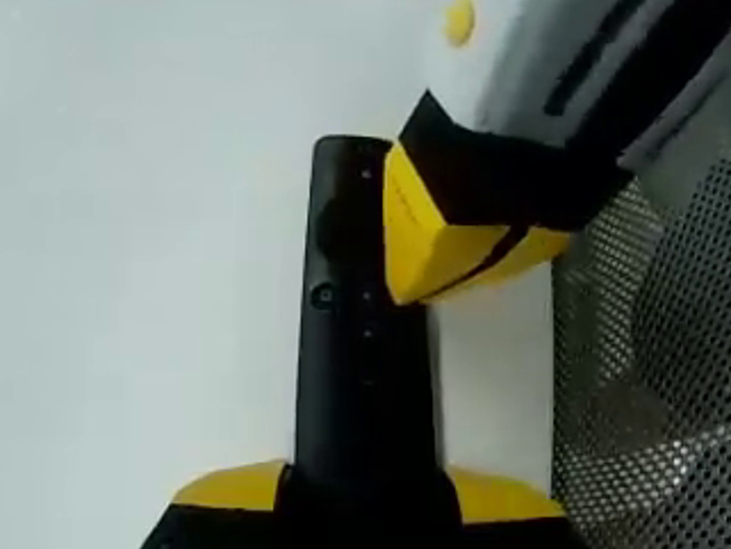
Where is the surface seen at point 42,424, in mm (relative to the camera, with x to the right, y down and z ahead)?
(-114, 56, 137)

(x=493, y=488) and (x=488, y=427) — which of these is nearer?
(x=493, y=488)

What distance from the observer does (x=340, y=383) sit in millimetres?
135

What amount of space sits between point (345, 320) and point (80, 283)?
10.6 cm

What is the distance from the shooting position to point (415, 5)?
0.814 ft

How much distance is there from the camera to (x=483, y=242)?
0.108m

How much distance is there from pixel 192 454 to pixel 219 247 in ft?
0.247

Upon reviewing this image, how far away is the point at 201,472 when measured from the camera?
0.436 ft

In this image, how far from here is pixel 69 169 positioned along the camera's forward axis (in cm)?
19.2

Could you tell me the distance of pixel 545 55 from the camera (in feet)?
0.205

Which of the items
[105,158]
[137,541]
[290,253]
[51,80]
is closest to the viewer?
[137,541]

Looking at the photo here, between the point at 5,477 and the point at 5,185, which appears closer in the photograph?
the point at 5,477

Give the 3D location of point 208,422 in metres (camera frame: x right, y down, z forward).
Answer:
(-0.049, 0.047, 0.141)

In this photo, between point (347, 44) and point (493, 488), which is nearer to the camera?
point (493, 488)

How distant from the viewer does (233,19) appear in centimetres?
24.7

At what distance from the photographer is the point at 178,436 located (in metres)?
0.138

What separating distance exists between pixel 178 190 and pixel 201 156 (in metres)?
0.020

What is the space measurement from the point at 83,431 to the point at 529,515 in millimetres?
138

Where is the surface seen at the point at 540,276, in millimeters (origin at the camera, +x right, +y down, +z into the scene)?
(61, 2, 160)

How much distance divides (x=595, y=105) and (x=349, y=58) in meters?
0.174

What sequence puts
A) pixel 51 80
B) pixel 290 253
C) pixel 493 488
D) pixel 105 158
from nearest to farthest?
pixel 493 488 → pixel 290 253 → pixel 105 158 → pixel 51 80

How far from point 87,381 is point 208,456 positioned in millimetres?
52

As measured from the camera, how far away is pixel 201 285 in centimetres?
16.4
